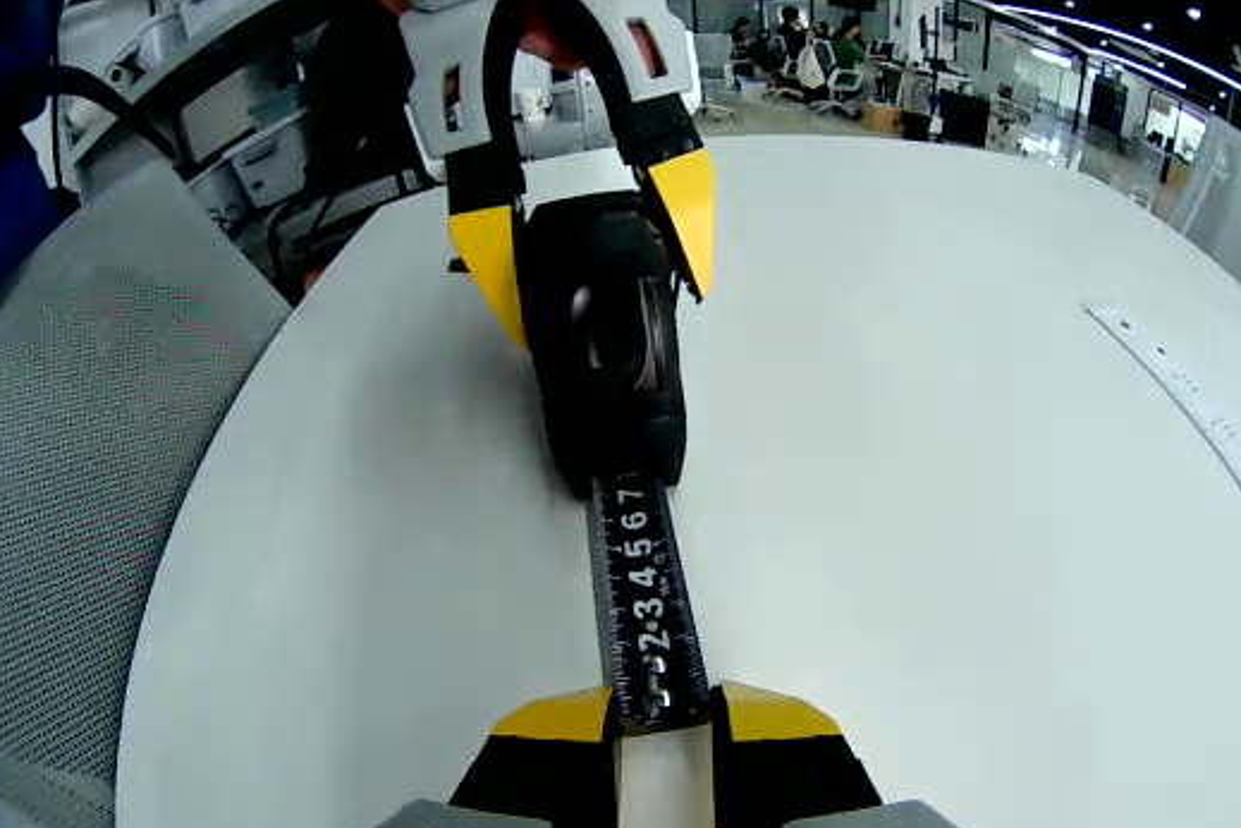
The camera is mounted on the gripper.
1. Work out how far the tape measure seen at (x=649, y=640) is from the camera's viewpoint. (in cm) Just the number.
12.3
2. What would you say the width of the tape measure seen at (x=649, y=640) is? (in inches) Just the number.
0.9
